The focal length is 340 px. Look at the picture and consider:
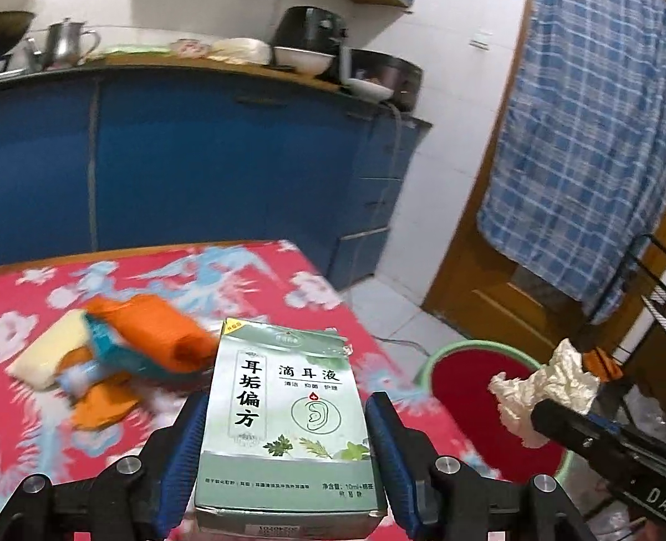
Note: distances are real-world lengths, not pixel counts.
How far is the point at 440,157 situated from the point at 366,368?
125.9cm

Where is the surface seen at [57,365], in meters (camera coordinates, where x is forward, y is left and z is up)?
(0.190, 0.207, -0.067)

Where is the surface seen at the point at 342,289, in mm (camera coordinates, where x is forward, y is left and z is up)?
(1503, -44, -83)

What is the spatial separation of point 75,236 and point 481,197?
52.84 inches

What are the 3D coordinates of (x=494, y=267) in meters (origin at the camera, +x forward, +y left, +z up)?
(1.326, -0.681, 0.028)

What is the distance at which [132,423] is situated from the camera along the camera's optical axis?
0.199 meters

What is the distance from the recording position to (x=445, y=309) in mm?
1506

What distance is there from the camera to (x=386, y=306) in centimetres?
150.5

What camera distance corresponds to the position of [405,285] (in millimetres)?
1609

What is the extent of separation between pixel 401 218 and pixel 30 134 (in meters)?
1.416

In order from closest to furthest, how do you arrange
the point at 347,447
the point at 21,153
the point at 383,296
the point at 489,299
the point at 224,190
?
the point at 347,447 → the point at 21,153 → the point at 224,190 → the point at 489,299 → the point at 383,296

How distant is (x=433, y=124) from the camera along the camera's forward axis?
1.327 metres

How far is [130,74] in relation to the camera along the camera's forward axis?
442mm

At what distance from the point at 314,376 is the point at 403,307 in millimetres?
1454

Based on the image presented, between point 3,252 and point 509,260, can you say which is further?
point 509,260

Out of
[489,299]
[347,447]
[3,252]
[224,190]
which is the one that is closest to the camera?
[347,447]

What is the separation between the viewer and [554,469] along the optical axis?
0.315 metres

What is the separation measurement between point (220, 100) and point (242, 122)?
0.265 feet

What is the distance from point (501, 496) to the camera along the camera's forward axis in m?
0.065

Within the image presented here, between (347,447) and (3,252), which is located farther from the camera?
(3,252)

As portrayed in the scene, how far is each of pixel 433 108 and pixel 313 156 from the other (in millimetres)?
719

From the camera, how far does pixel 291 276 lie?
0.430m
